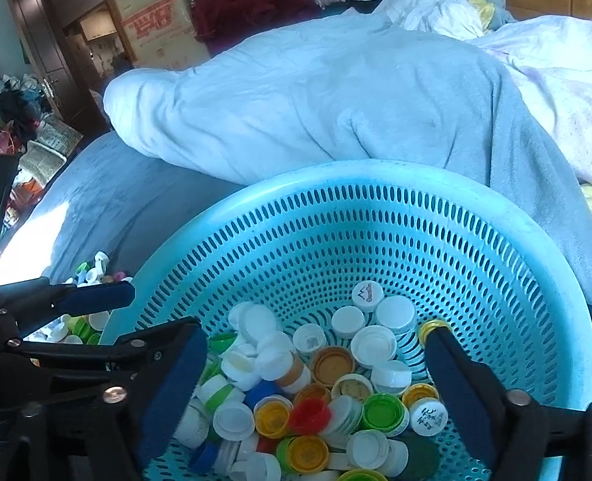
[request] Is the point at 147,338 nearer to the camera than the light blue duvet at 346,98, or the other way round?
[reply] the point at 147,338
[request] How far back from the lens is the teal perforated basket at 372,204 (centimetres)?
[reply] 30.1 cm
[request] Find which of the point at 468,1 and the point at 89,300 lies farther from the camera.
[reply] the point at 468,1
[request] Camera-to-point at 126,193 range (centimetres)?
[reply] 71.1 cm
